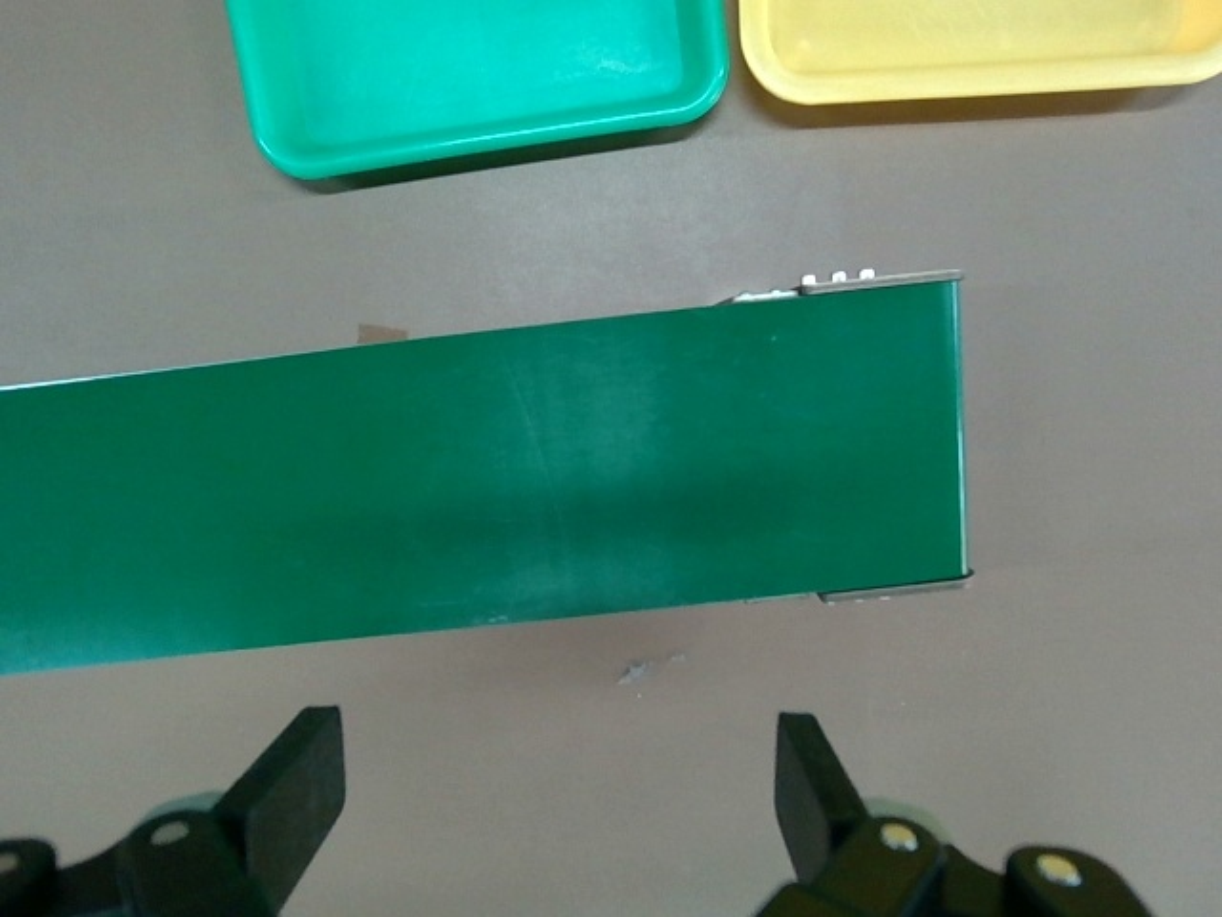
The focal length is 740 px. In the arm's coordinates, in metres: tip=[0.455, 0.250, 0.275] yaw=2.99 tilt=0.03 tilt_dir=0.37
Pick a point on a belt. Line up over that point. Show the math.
Belt: at (480, 488)
Going straight down, the gripper lands at: (600, 526)
Offset right in the image ≈ -0.060 m
Offset up in the image ≈ 0.020 m
Image right, in the arm's axes = (cos(yaw), sin(yaw)) = (cos(2.99), sin(2.99)) = (-0.989, 0.151)
Image up, in the arm's axes = (-sin(yaw), cos(yaw)) = (-0.151, -0.989)
Move = offset right × image right + offset up × image up = -0.060 × (-0.989, 0.151) + 0.020 × (-0.151, -0.989) = (0.056, -0.029) m
Goal = tip + move = (0.455, 0.250) + (0.056, -0.029) = (0.511, 0.221) m
Length of the move = √(0.056² + (-0.029)²) = 0.063 m
Lined up before the move (within 0.02 m)? 0.063 ≥ 0.02, so no
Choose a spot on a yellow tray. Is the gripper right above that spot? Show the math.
Yellow tray: at (955, 46)
Going straight down, the gripper lands at: (600, 526)
Offset right in the image ≈ 0.196 m
Offset up in the image ≈ 0.249 m
Image right, in the arm's axes = (cos(yaw), sin(yaw)) = (cos(2.99), sin(2.99)) = (-0.989, 0.151)
Image up, in the arm's axes = (-sin(yaw), cos(yaw)) = (-0.151, -0.989)
Move = offset right × image right + offset up × image up = 0.196 × (-0.989, 0.151) + 0.249 × (-0.151, -0.989) = (-0.231, -0.217) m
Goal = tip + move = (0.455, 0.250) + (-0.231, -0.217) = (0.224, 0.033) m
Length of the move = √((-0.231)² + (-0.217)²) = 0.317 m
Lined up (within 0.02 m)? 0.317 ≥ 0.02, so no
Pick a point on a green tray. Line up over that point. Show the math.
Green tray: at (480, 65)
Going straight down, the gripper lands at: (600, 526)
Offset right in the image ≈ -0.064 m
Offset up in the image ≈ 0.244 m
Image right, in the arm's axes = (cos(yaw), sin(yaw)) = (cos(2.99), sin(2.99)) = (-0.989, 0.151)
Image up, in the arm's axes = (-sin(yaw), cos(yaw)) = (-0.151, -0.989)
Move = offset right × image right + offset up × image up = -0.064 × (-0.989, 0.151) + 0.244 × (-0.151, -0.989) = (0.026, -0.251) m
Goal = tip + move = (0.455, 0.250) + (0.026, -0.251) = (0.481, -0.001) m
Length of the move = √(0.026² + (-0.251)²) = 0.252 m
Lined up before the move (within 0.02 m)? 0.252 ≥ 0.02, so no
